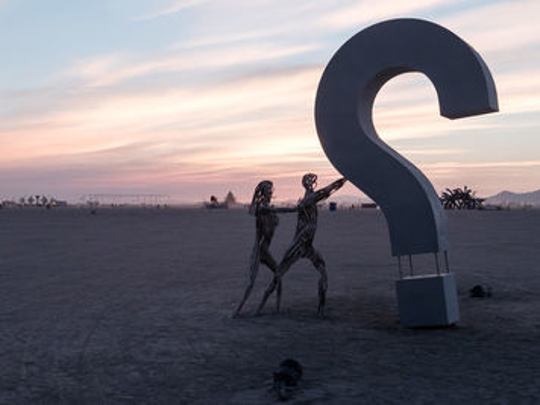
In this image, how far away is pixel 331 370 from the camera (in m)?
7.39

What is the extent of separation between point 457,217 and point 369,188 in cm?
6158

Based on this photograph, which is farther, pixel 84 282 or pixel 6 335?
pixel 84 282

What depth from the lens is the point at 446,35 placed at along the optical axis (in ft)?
30.0

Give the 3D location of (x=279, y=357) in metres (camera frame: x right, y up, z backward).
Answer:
(0.10, -1.70, -8.00)

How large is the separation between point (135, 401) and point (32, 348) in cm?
258

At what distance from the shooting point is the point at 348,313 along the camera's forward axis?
10931mm

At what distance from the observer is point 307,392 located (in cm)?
656

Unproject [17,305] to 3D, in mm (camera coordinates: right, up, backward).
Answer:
(-4094, -1676, -11406)

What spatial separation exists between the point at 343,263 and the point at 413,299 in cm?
947

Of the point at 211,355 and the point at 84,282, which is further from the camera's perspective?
the point at 84,282

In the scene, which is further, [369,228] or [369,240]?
[369,228]

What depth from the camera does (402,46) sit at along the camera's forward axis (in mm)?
9527

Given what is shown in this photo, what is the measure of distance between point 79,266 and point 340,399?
42.8ft

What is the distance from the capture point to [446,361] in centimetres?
789

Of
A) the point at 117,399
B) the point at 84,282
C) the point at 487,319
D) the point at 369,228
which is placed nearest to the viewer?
the point at 117,399

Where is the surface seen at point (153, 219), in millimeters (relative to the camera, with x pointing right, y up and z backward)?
(-10745, -1543, -66237)

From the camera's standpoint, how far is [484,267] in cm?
1795

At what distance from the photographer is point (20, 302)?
11744mm

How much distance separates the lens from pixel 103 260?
2007 cm

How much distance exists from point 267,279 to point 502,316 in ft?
18.3

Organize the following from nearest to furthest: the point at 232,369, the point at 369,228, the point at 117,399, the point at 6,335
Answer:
the point at 117,399
the point at 232,369
the point at 6,335
the point at 369,228

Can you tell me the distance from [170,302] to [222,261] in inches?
308
